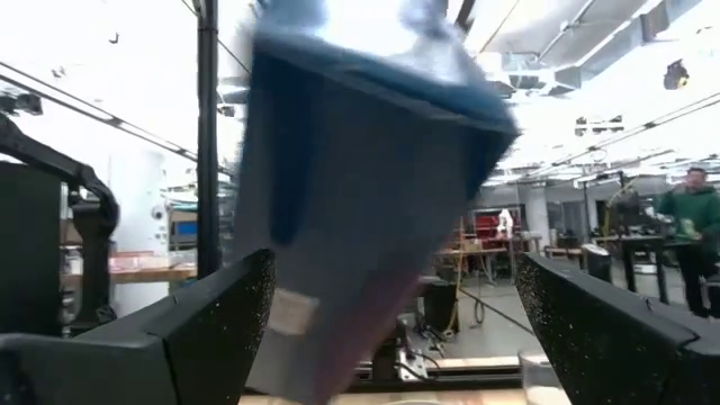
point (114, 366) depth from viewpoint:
4.6cm
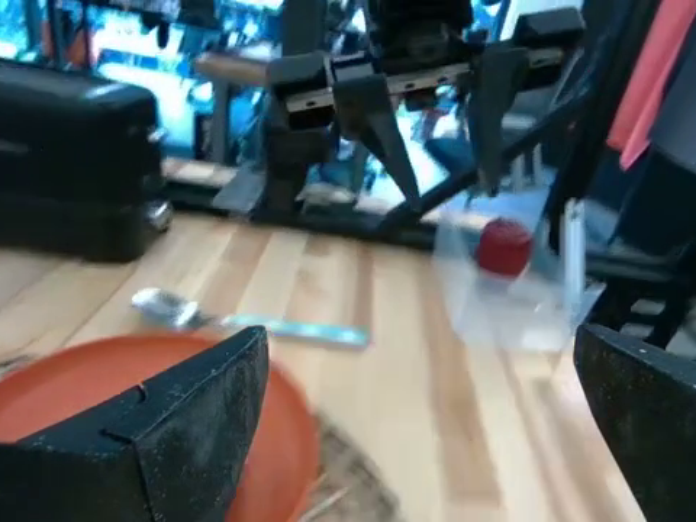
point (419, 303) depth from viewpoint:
50.8cm
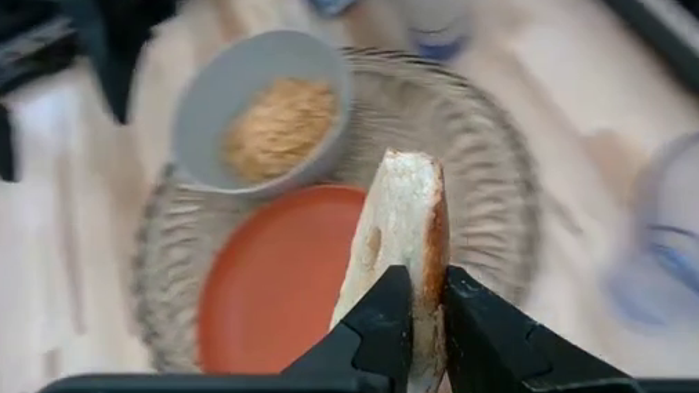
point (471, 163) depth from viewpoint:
38.9cm
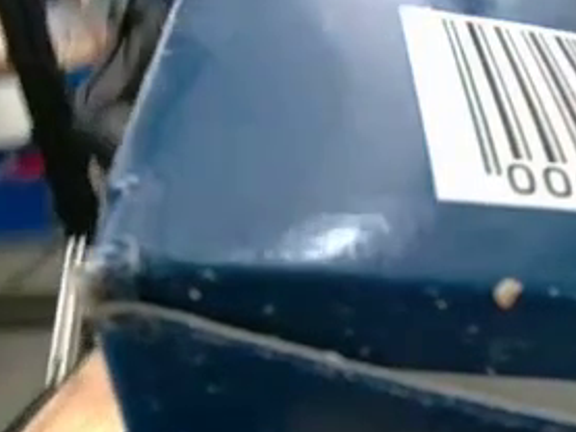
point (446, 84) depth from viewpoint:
6.7cm
